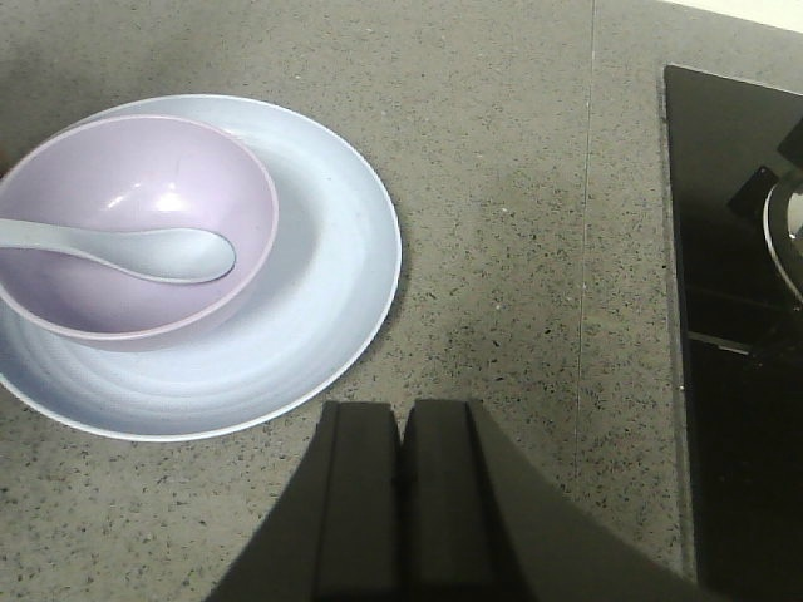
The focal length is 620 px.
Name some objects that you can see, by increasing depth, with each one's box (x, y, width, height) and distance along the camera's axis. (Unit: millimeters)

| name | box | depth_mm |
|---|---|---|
| white spoon | [0, 218, 236, 65] | 342 |
| light purple bowl | [0, 115, 279, 236] | 345 |
| black gas stove | [665, 66, 138, 536] | 346 |

